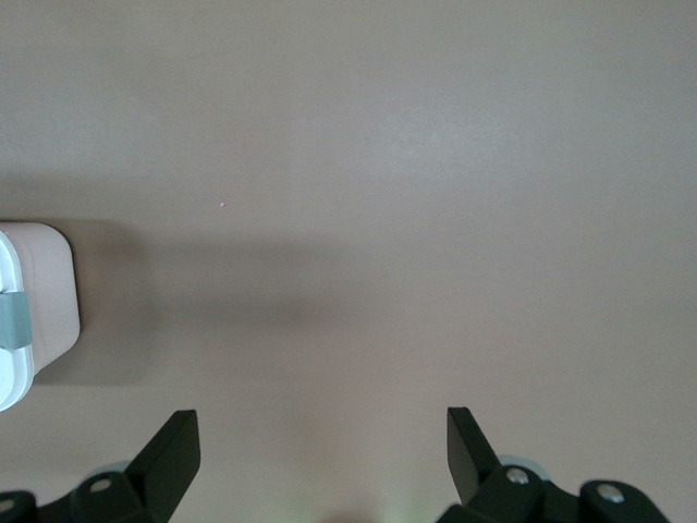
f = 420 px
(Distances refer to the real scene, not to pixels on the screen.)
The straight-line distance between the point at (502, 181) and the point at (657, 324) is 0.313 m.
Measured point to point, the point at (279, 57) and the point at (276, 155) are 0.127 m apart.
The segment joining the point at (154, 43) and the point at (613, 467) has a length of 0.917 m.
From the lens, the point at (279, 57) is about 0.554 m away.
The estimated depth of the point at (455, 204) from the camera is 0.584 m.
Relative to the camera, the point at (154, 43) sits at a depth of 0.555 m.
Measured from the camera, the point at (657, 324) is 0.608 m away.
